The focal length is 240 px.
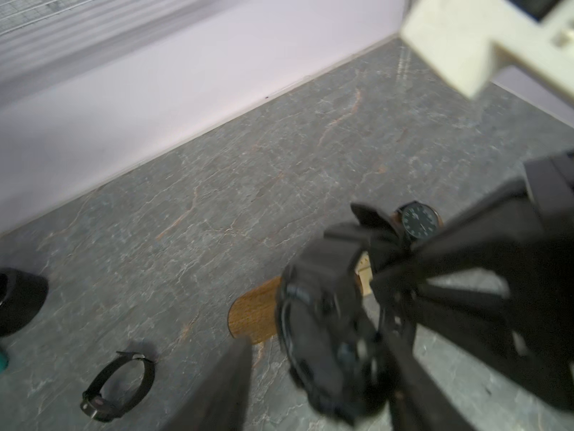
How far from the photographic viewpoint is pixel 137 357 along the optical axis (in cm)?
33.2

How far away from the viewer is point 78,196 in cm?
54.3

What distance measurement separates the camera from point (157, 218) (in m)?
0.465

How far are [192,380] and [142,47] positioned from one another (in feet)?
1.667

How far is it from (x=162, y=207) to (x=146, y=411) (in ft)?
0.958

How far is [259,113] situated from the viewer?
553 mm

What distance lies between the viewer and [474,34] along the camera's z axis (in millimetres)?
58

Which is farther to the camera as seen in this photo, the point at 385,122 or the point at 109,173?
the point at 109,173

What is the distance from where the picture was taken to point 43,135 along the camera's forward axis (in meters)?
0.486

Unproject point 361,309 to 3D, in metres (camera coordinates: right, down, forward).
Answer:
(0.026, 0.030, 0.081)

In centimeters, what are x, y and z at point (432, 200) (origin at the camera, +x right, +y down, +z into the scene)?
(23.2, -2.2, 36.0)

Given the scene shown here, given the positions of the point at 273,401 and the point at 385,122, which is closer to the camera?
the point at 273,401

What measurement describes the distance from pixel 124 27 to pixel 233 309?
470 millimetres

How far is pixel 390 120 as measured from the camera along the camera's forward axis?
46.0cm

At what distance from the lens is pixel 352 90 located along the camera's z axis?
20.76 inches

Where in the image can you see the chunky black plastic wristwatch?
(319, 320)

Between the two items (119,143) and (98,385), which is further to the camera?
(119,143)

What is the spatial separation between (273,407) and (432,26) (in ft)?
1.126
